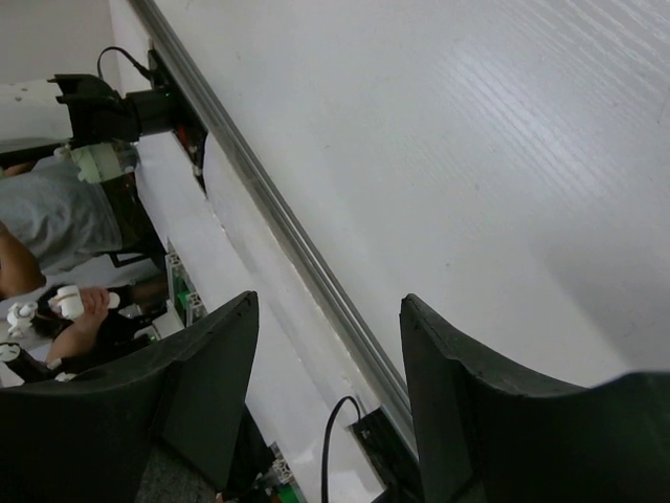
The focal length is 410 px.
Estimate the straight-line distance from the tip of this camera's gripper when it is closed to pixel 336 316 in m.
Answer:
0.30

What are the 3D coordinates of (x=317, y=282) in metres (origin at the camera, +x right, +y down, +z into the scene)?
(-0.029, 0.037, 0.451)

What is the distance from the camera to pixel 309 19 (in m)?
0.31

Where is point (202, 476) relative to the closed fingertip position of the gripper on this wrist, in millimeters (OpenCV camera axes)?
(-26, 33, -56)

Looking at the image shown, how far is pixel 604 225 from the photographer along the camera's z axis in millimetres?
191

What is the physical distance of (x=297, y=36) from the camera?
33.2cm

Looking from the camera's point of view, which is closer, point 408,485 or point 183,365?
point 183,365

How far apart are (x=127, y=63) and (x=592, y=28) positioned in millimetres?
823

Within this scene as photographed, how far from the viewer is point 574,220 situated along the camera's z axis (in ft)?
0.66

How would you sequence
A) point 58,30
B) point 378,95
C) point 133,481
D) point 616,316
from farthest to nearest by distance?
1. point 58,30
2. point 378,95
3. point 616,316
4. point 133,481

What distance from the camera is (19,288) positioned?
1166 millimetres

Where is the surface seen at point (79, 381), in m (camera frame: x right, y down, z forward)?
(-0.046, 0.023, 0.070)

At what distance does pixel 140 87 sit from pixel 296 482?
80.9cm

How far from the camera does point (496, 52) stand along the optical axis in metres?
0.20

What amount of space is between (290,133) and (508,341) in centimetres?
26.4

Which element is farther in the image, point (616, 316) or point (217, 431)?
point (616, 316)

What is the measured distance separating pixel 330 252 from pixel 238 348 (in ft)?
0.94

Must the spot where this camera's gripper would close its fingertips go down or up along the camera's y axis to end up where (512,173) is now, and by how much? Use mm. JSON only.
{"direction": "up", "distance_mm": 60}

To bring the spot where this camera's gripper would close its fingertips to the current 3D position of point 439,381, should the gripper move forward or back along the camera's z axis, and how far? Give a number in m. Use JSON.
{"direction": "back", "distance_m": 0.062}

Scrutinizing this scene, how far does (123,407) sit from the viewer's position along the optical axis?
0.06 metres

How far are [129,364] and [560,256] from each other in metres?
0.20

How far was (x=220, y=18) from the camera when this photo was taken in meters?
0.43

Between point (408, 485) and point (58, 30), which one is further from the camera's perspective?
point (58, 30)

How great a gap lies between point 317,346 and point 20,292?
44.79 inches

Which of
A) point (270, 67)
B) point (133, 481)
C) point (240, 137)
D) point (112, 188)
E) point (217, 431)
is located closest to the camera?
point (133, 481)

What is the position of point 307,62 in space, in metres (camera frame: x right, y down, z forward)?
(-0.030, -0.151, 0.333)

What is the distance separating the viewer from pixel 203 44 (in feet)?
1.59
